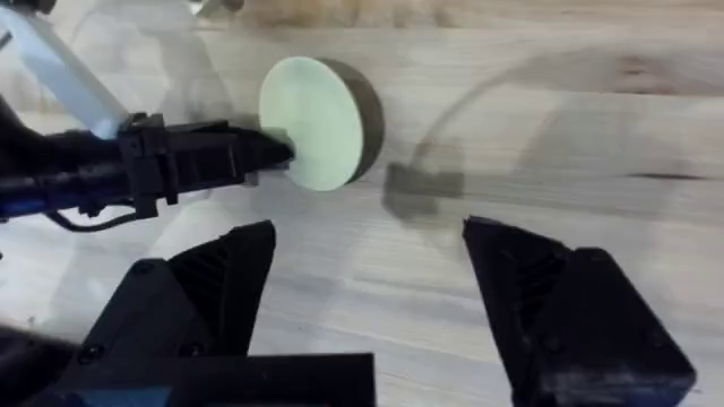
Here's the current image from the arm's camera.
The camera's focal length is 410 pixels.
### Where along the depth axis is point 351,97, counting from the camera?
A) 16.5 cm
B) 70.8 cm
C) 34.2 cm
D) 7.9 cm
C

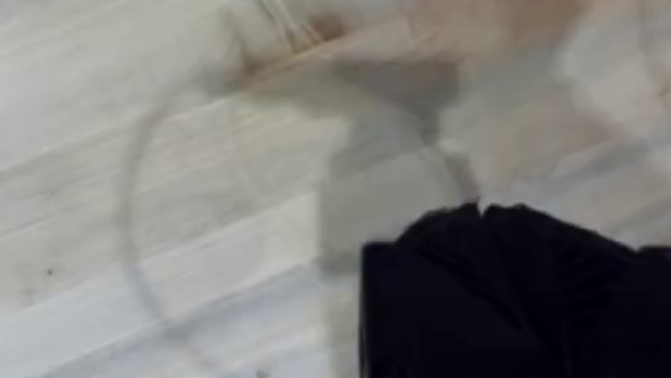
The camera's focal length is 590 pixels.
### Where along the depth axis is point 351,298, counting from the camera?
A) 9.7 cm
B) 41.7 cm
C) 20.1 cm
B

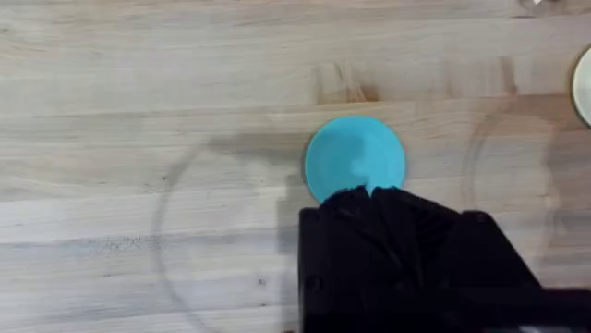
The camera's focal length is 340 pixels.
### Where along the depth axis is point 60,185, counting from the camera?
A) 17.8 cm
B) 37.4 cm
B

